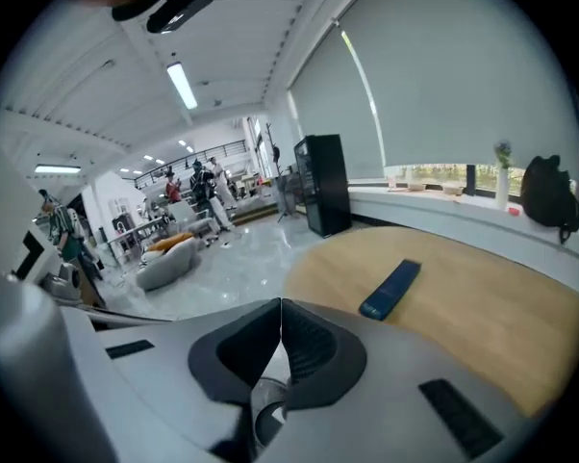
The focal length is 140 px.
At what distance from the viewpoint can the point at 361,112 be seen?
4.122 ft

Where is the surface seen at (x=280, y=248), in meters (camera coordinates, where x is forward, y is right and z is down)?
(1.570, -0.099, 0.189)

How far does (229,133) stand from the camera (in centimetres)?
407.3

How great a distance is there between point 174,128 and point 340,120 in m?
3.65

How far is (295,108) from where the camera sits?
2.33 m

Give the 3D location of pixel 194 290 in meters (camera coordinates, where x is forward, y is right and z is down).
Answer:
(1.128, -0.861, 0.542)

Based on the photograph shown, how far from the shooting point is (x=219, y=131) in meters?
3.93

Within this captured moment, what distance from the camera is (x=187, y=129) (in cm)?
255.5

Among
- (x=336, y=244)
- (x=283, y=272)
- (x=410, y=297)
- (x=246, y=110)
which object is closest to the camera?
(x=410, y=297)

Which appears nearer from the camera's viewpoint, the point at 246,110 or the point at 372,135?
the point at 372,135

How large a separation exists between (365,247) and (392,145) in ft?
4.54

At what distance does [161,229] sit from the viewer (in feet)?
9.90

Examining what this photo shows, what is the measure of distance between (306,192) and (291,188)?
121.0cm

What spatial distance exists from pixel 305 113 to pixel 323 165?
1.68 m

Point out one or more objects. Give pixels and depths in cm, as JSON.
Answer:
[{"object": "blue slab", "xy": [390, 290], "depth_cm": 22.4}]

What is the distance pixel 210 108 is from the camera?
2.43m

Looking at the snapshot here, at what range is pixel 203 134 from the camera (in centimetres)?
375.0

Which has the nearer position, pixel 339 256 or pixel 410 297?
pixel 410 297
